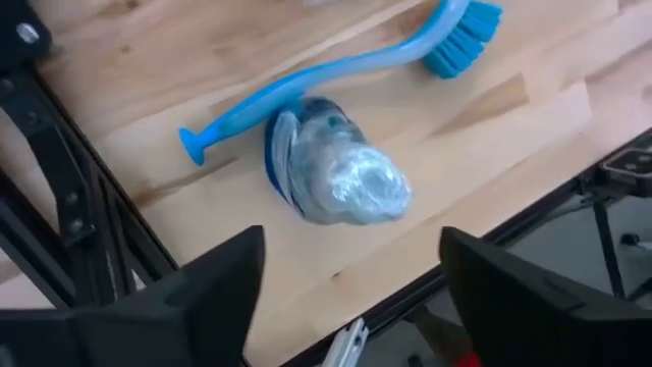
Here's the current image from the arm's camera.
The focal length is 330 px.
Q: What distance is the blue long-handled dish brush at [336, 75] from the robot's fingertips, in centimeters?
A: 17.5
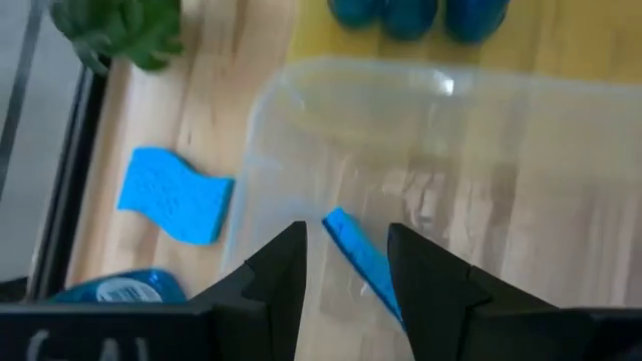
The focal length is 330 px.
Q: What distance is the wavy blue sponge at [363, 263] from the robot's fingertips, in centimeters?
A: 10.5
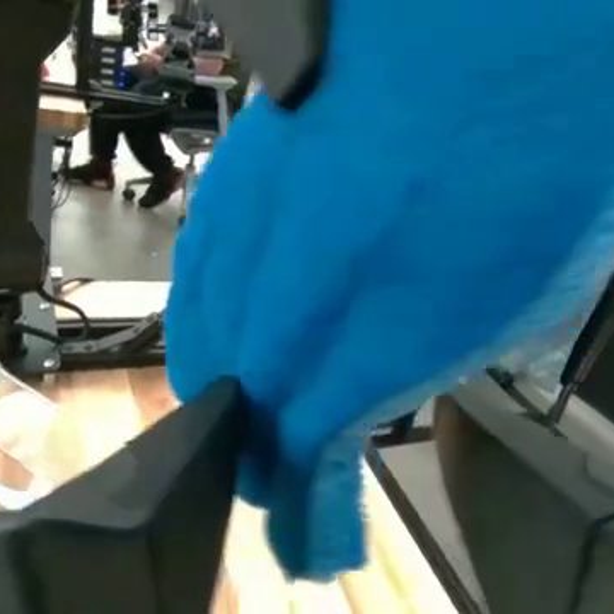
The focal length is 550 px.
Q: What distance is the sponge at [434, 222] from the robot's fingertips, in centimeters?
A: 5.3
